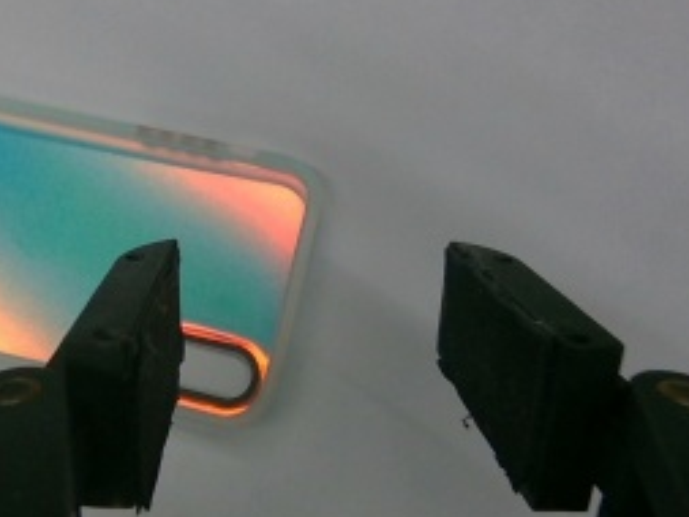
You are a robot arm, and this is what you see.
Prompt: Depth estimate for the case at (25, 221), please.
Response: 16 centimetres

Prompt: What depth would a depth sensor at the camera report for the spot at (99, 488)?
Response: 7 centimetres

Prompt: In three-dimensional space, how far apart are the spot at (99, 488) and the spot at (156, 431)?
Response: 1 centimetre

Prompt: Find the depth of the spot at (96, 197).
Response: 16 centimetres

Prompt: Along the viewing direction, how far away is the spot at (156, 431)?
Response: 8 centimetres

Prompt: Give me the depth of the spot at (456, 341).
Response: 10 centimetres

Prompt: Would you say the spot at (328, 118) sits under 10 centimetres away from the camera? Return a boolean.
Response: false

